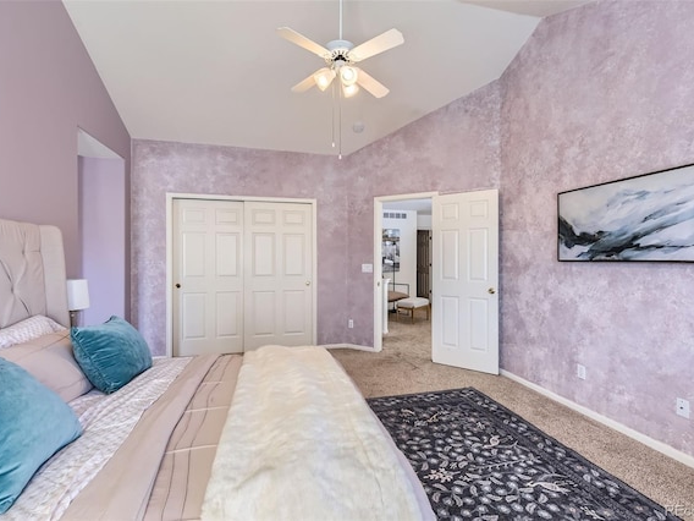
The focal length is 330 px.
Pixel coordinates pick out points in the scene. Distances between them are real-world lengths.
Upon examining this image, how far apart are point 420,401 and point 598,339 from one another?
146cm

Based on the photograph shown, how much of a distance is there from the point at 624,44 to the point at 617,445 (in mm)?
2748

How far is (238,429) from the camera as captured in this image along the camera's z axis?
3.85 feet

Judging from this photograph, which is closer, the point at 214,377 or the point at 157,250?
the point at 214,377

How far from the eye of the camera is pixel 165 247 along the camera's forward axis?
3991mm

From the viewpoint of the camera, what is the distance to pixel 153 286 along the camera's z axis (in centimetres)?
397

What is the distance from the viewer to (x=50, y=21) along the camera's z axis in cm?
235

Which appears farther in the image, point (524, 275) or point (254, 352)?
point (524, 275)

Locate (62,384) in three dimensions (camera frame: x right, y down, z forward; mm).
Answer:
(-1224, 535, 1461)

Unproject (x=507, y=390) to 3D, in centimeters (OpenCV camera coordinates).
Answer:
(150, 122, 309)

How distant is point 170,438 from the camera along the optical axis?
1.19 meters

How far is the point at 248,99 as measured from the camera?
3.52 m

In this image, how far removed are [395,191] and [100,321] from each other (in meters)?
3.58

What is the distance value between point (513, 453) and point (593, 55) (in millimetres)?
2936

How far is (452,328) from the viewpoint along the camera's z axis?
12.4ft

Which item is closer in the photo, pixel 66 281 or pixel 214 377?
pixel 214 377

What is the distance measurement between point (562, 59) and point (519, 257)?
1.76 metres

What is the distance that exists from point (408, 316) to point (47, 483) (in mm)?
6217

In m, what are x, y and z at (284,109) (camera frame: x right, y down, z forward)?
(-0.69, -1.66, 3.68)

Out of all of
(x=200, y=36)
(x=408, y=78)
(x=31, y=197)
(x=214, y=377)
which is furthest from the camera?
(x=408, y=78)

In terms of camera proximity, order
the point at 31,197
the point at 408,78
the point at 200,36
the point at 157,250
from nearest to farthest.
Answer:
the point at 31,197 < the point at 200,36 < the point at 408,78 < the point at 157,250

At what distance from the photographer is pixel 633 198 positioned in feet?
7.39

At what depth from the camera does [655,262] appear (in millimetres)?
2139
